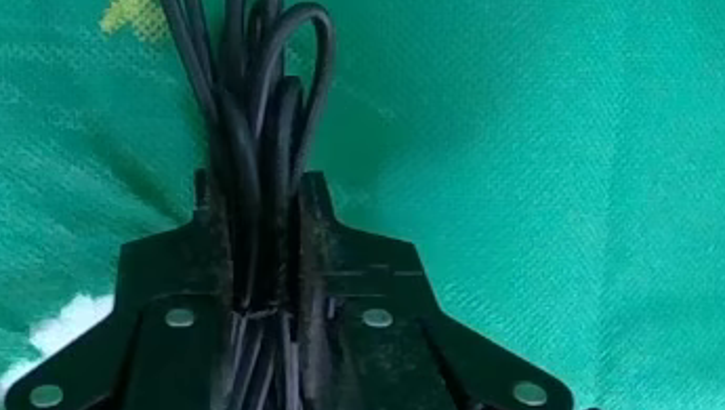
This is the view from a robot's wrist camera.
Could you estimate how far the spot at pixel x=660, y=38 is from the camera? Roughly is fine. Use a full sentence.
The spot at pixel x=660, y=38 appears at a camera distance of 20 cm.
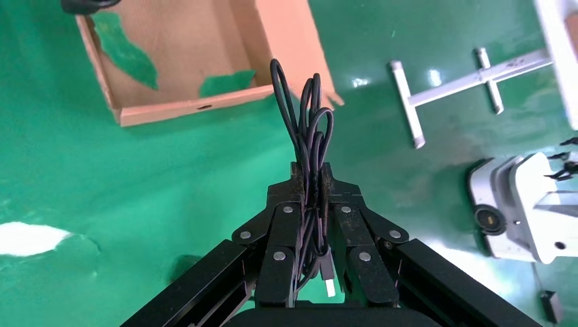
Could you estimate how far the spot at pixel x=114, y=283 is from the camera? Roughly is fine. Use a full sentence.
The spot at pixel x=114, y=283 appears at a camera distance of 30 cm.
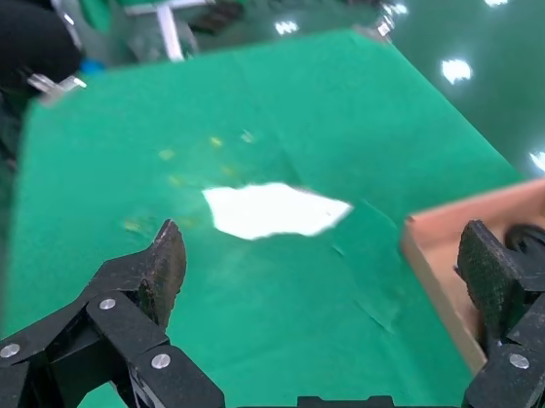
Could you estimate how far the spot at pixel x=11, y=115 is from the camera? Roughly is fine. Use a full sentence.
The spot at pixel x=11, y=115 appears at a camera distance of 184 cm.
